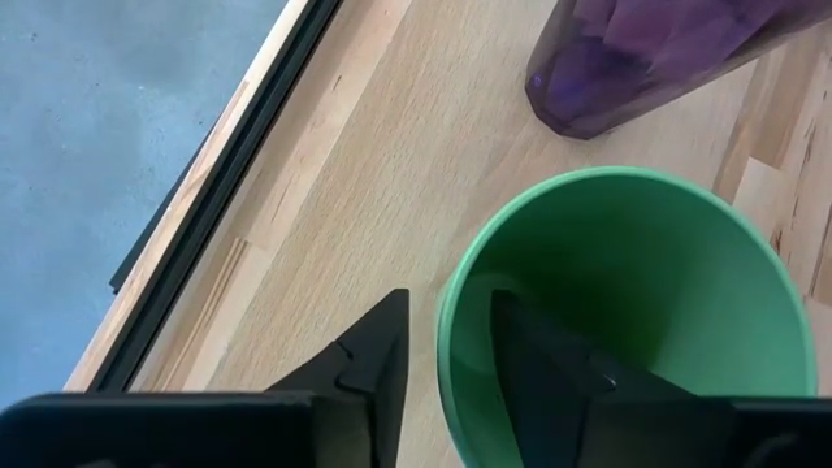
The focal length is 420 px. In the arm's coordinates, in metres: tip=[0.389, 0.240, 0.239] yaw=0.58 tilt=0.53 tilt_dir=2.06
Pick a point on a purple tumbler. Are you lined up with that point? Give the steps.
Purple tumbler: pixel (650, 59)
Going straight down, the gripper lands at: (429, 312)
Error right in the image ≈ 0.072 m
Error up in the image ≈ 0.086 m
Image right, in the arm's axes = (cos(yaw), sin(yaw)) = (cos(0.58), sin(0.58)) = (0.836, 0.548)
Image up, in the arm's axes = (-sin(yaw), cos(yaw)) = (-0.548, 0.836)
Move = error right × image right + error up × image up = 0.072 × (0.836, 0.548) + 0.086 × (-0.548, 0.836) = (0.013, 0.111) m
Goal = tip + move = (0.389, 0.240) + (0.013, 0.111) = (0.402, 0.351) m
Length of the move = √(0.013² + 0.111²) = 0.112 m
Lined up (within 0.02 m)? 0.112 ≥ 0.02, so no
